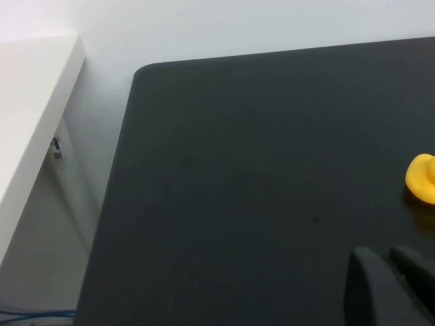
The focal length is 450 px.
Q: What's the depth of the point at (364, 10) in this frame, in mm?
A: Estimated at 644 millimetres.
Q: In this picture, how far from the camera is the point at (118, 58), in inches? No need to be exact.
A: It's roughly 26 inches from the lens.
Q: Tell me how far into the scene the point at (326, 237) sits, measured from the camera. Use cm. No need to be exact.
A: It's 40 centimetres away.
